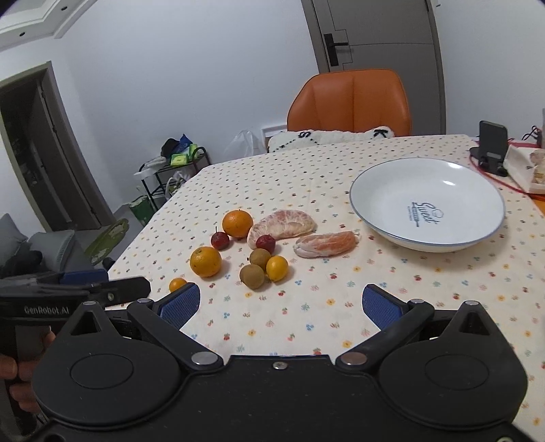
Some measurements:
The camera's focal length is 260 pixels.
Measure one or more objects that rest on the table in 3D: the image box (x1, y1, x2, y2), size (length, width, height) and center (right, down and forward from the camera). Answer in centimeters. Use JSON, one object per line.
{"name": "brown kiwi fruit", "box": [239, 264, 265, 289], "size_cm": [2.5, 1.7, 2.2], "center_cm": [-2.1, 6.2, 26.9]}
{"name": "orange fruit", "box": [266, 256, 289, 282], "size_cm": [2.5, 1.8, 2.0], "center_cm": [0.6, 5.3, 27.0]}

